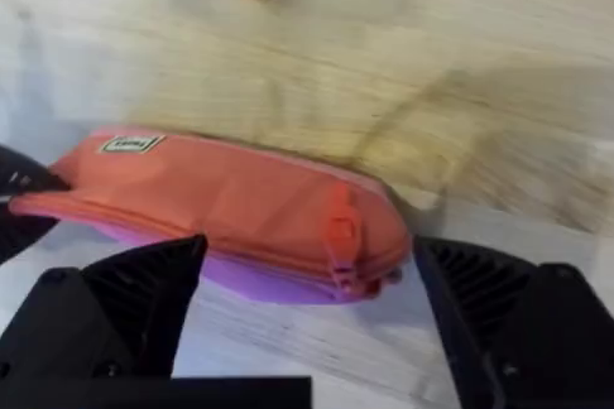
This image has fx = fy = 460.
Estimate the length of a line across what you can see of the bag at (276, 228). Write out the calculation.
Real size ≈ 19.7 cm
Edge pixels: (65, 179), (405, 258)
Apparent size = √((405 - 65)² + (258 - 179)²) = 349 px
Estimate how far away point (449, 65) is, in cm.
26.7
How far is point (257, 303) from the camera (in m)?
0.321
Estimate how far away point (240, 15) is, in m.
0.297
